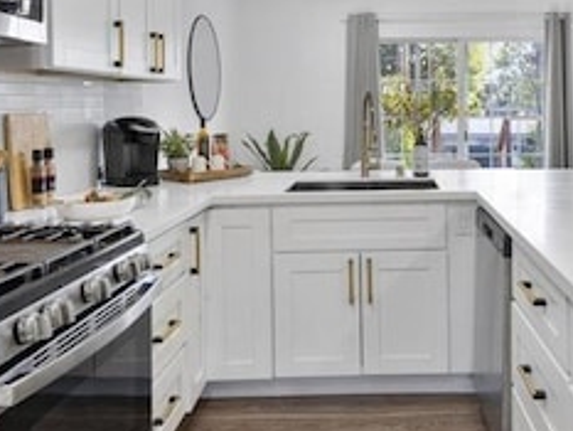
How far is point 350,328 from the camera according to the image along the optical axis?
3.09 metres

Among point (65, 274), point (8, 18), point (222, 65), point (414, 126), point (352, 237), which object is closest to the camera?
point (65, 274)

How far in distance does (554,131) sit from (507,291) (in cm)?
484

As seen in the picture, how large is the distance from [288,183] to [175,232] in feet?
3.09

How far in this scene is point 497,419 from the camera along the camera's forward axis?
2.48 meters

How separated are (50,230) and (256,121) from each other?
5.24 meters

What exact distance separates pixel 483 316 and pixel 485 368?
0.59 feet

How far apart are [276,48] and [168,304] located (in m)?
4.80

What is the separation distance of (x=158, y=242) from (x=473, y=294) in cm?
128

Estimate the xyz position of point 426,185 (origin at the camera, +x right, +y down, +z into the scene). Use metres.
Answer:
(0.63, -0.13, 3.30)

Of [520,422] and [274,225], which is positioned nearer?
[520,422]

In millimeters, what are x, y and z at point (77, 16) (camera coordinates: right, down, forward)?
(-651, -640, 2429)

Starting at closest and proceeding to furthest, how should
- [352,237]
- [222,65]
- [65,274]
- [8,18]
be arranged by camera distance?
[65,274] < [8,18] < [352,237] < [222,65]

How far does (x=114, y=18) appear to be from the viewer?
107 inches

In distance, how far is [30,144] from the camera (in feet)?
8.94

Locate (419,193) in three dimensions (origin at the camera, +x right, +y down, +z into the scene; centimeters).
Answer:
(54, -9, 299)

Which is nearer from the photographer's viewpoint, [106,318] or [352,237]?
[106,318]

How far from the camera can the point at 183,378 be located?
2.76 meters

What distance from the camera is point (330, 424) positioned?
9.60ft

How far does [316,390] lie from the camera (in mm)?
3219

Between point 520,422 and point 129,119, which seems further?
point 129,119

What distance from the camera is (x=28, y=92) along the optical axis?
110 inches

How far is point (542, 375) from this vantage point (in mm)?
1837
